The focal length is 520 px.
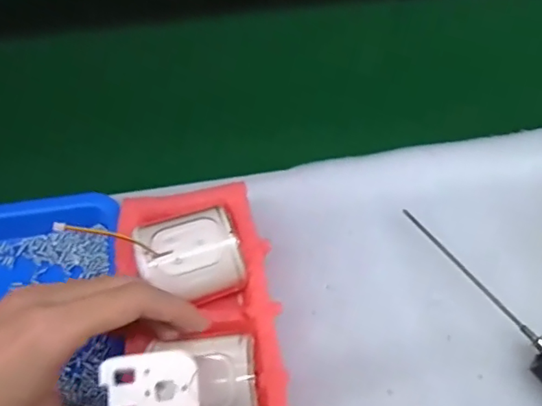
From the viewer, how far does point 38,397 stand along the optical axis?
234 millimetres

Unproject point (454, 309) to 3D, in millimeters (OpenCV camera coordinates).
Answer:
(130, 75, 356)

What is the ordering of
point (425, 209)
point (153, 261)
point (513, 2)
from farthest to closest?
point (513, 2)
point (425, 209)
point (153, 261)

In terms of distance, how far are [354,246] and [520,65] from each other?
1.322 feet

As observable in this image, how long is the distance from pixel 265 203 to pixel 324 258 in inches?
2.35

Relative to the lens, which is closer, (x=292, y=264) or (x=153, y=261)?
(x=153, y=261)

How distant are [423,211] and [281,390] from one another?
7.00 inches

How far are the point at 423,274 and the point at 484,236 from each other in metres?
0.058

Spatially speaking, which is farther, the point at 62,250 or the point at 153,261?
the point at 62,250

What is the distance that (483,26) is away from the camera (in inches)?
24.21

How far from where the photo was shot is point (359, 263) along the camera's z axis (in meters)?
0.379

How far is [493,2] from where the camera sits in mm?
602

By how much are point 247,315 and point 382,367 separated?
0.101 meters

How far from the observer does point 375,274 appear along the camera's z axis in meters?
0.375

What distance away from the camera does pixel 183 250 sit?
0.312 m

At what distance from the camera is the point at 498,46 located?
0.624 metres

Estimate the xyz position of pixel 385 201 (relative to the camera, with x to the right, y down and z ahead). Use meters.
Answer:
(0.089, -0.001, 0.397)

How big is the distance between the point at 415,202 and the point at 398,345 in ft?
0.368

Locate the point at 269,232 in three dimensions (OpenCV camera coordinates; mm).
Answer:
(-1, 22, 380)

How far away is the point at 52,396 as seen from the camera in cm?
23.7

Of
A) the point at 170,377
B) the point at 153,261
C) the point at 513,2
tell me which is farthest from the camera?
the point at 513,2

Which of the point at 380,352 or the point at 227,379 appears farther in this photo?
the point at 380,352

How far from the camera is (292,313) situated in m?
0.359
